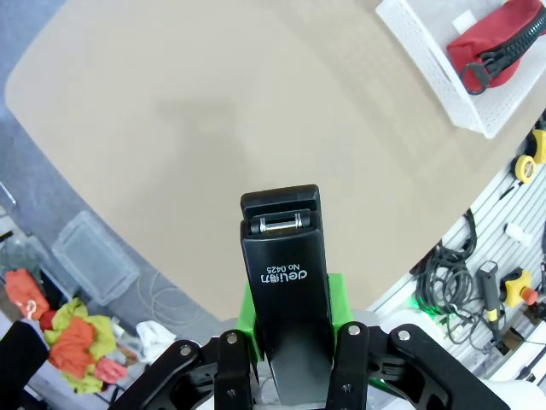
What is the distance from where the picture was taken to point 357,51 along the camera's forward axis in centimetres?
33.4

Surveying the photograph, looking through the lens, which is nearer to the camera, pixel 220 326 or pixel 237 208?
pixel 237 208

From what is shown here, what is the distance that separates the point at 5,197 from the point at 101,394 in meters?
1.284

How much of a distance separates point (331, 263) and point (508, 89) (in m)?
0.364

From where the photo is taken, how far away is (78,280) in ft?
4.142

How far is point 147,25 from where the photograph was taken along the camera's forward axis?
293 millimetres

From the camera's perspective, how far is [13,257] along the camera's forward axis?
1058 millimetres

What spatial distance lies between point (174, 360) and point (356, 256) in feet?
1.123

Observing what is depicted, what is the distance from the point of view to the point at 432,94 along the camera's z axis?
36.0 cm

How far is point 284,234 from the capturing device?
109 mm

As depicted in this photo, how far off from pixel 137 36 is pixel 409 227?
0.430 m

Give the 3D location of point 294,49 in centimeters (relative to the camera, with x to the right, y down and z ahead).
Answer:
(2.4, -18.6, 32.5)

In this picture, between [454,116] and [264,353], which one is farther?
[454,116]

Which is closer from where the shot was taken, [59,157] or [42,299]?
[59,157]

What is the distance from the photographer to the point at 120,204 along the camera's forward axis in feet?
1.137

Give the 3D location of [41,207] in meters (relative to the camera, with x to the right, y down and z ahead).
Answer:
(-1.087, -0.016, 1.163)

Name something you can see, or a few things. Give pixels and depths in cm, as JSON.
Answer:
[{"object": "black zipper", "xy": [510, 53], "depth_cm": 26.0}, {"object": "white perforated plastic basket", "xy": [426, 51], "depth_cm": 29.6}, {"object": "small black plastic stapler", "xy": [283, 257], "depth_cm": 11.0}]

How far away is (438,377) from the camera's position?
3.13 inches
